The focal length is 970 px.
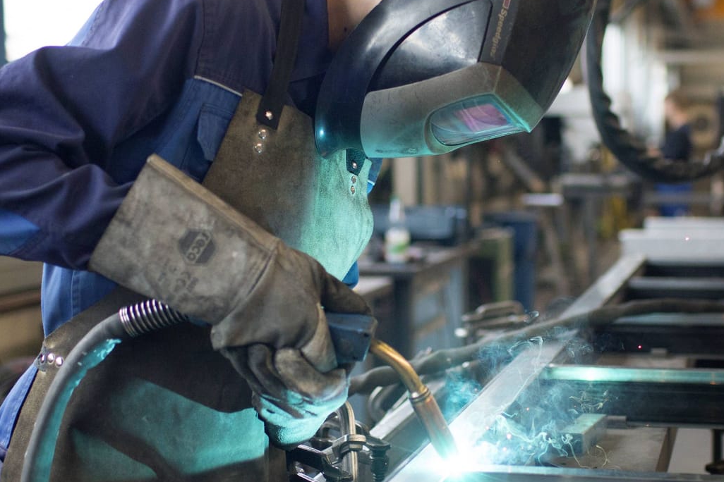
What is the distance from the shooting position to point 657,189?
9.08m

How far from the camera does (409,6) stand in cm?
118

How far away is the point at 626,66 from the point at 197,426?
1084 cm

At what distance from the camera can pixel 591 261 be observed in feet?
23.7

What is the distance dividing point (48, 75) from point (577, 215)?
952 centimetres

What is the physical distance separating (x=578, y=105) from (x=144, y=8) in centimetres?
605

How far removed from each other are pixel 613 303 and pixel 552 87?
1.08 m

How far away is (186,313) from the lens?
1.01 m

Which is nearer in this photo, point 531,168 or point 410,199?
point 410,199

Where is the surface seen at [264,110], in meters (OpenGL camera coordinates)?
(-0.12, 0.16, -1.21)

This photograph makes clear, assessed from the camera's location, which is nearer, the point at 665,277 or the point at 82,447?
the point at 82,447

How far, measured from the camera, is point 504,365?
1731 mm

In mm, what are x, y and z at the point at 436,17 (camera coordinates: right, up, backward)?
(90, 267, -1165)

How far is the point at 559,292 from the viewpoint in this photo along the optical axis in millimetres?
7723

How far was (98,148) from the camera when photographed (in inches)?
44.2

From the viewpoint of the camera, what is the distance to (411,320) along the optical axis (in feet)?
12.4

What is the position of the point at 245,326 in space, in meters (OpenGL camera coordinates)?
(-0.12, -0.09, -0.98)

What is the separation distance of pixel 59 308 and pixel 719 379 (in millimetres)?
920

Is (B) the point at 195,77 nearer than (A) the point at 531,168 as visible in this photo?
Yes

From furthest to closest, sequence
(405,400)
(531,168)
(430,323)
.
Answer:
(531,168)
(430,323)
(405,400)

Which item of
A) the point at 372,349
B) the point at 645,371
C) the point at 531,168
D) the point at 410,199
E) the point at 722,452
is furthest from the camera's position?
the point at 531,168

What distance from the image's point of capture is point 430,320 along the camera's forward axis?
4.19m

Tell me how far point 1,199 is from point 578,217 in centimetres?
961
